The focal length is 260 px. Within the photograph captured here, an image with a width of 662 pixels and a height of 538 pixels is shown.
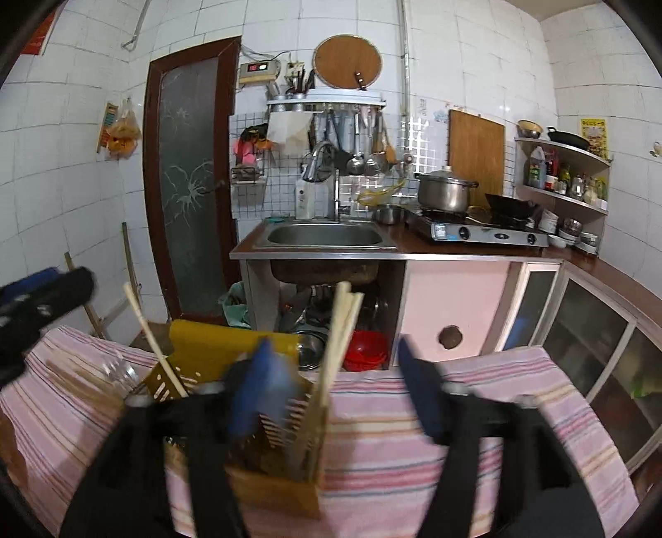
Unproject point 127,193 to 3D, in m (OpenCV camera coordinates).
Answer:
(-1.363, -0.517, 1.229)

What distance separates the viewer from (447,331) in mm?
1087

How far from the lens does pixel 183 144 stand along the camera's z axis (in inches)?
46.26

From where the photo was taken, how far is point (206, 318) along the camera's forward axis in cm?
160.5

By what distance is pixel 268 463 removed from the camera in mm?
194

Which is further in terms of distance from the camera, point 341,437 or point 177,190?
point 177,190

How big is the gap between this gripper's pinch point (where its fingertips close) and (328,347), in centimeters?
3.3

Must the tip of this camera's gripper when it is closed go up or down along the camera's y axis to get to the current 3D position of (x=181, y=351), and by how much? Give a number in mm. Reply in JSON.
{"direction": "down", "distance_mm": 26}

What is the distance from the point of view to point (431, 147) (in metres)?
1.226

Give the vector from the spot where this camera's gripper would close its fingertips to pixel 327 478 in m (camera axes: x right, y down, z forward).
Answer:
(-0.006, 0.170, 0.063)

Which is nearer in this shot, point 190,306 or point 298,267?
point 298,267

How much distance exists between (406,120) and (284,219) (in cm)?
84.7

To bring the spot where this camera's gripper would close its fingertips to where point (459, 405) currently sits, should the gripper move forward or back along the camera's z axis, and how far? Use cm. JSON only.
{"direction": "back", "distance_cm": 6.2}

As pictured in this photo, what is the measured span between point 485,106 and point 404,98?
563mm

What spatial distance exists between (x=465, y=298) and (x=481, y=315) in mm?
180

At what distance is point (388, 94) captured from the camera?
1.109 metres

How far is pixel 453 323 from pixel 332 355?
1.078 metres

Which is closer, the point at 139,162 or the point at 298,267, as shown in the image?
the point at 298,267

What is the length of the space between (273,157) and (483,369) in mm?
1294

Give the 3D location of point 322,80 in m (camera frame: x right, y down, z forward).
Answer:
(-0.050, -1.003, 1.061)

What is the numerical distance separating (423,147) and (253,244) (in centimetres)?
103.0

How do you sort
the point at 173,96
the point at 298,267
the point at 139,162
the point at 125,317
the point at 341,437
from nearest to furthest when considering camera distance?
the point at 341,437 < the point at 298,267 < the point at 173,96 < the point at 139,162 < the point at 125,317

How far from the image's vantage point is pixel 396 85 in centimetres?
108.8

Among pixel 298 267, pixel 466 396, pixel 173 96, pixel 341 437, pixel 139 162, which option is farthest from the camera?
pixel 139 162

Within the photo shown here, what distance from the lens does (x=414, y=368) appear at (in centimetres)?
9.5

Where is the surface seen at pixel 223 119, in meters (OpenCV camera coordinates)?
(-0.598, -0.835, 1.127)

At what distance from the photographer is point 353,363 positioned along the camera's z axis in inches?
42.36
